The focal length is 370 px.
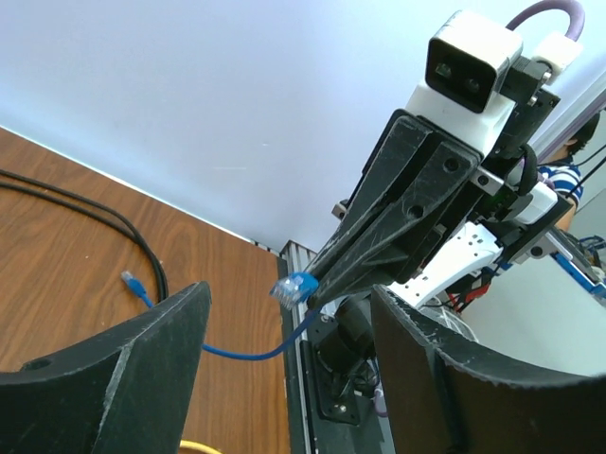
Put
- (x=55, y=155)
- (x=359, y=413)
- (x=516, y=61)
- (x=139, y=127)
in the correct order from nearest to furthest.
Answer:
(x=516, y=61)
(x=359, y=413)
(x=55, y=155)
(x=139, y=127)

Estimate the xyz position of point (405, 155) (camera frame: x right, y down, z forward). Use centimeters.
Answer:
(5.8, -4.4, 22.0)

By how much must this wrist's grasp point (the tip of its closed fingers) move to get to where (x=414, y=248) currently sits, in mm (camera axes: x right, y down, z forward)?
(77, -12, 93)

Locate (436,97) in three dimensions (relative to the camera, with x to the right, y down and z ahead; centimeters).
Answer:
(7.9, -8.2, 22.8)

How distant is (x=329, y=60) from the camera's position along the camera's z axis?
62.2 cm

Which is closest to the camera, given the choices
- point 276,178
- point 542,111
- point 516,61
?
point 516,61

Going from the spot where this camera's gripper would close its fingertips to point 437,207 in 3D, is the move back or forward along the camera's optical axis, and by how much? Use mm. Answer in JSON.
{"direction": "forward", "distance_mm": 76}

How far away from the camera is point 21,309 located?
0.378 metres

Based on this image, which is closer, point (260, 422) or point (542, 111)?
point (542, 111)

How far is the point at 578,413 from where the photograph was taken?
40 mm

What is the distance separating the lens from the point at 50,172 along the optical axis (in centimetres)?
55.0

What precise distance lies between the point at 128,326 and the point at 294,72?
0.610 metres

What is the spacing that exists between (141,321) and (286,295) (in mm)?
86

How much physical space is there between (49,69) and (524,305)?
2.073 meters

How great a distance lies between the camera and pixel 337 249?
21.3 centimetres

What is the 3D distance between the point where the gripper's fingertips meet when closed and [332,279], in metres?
0.061

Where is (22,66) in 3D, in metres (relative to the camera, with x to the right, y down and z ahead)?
(-0.458, -0.261, 0.583)

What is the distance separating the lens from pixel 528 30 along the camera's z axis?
1.961ft

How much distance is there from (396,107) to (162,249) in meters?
0.478

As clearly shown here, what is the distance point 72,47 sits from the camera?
0.575 m

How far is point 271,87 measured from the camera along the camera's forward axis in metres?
0.639

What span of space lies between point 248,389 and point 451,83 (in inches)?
16.53

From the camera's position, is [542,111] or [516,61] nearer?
[516,61]

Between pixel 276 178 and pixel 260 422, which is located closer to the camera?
pixel 260 422

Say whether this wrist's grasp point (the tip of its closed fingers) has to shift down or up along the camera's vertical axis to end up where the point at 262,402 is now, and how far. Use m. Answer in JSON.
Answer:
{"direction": "down", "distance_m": 0.196}

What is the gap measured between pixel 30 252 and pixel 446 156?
471mm

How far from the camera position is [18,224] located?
45.1 centimetres
